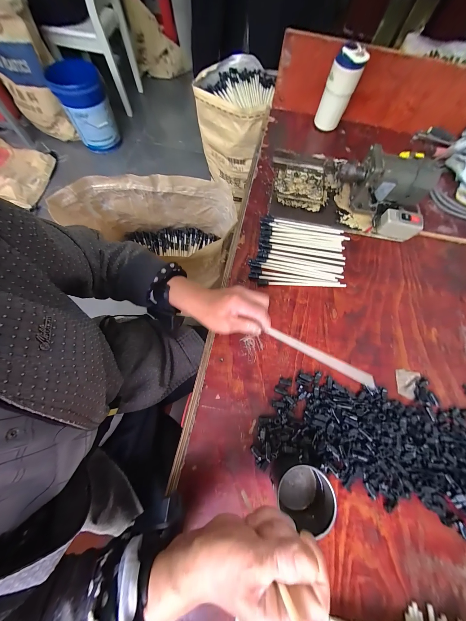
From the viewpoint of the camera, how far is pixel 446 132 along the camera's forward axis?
2.019 feet

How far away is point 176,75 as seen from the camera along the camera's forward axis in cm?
188.4

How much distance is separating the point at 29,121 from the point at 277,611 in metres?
2.472

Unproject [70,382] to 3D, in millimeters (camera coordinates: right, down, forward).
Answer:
(-156, 70, 195)

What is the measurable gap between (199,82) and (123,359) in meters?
0.980

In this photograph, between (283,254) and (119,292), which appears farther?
(283,254)

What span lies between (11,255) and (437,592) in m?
0.687

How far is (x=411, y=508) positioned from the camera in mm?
323

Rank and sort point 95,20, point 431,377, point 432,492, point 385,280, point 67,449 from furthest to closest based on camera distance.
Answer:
point 95,20 > point 385,280 > point 431,377 > point 432,492 > point 67,449

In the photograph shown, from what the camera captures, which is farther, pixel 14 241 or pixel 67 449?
pixel 67 449

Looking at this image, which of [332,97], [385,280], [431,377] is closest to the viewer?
[431,377]

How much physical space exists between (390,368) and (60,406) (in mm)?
520

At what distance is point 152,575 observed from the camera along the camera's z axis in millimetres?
206

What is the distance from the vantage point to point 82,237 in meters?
0.313

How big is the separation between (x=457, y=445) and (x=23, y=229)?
2.283 feet

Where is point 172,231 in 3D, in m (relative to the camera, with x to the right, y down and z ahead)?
(-0.226, -0.296, 0.756)

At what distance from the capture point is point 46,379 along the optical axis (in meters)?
0.176

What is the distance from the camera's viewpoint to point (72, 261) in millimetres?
277

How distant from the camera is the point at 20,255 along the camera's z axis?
208 millimetres

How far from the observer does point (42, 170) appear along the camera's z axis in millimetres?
1402

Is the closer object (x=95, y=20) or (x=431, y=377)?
(x=431, y=377)

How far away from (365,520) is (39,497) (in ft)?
1.493

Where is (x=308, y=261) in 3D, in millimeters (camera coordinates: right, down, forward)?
(177, -115, 479)
